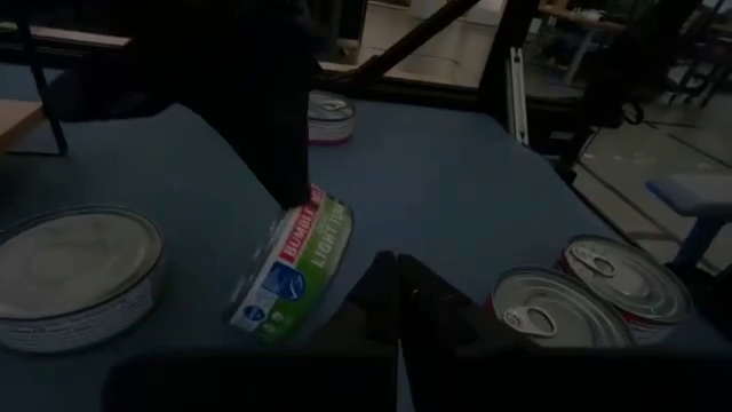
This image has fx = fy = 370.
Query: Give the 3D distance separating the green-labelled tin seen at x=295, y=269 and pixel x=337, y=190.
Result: 18.9 cm
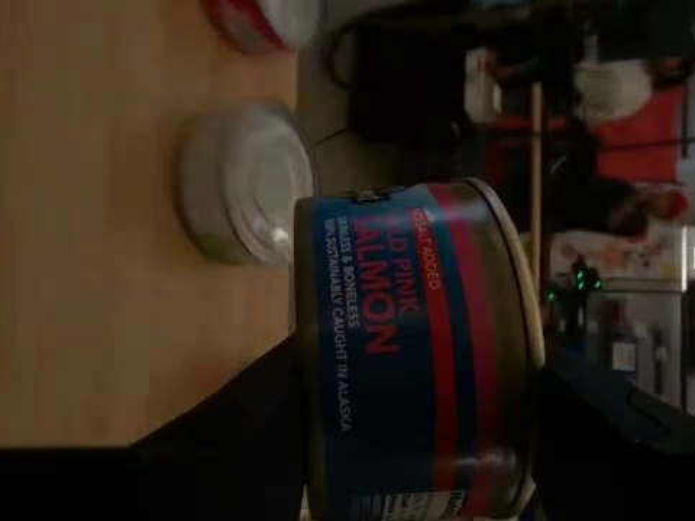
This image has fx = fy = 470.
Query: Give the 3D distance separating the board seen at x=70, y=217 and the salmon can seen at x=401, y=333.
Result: 15.6 cm
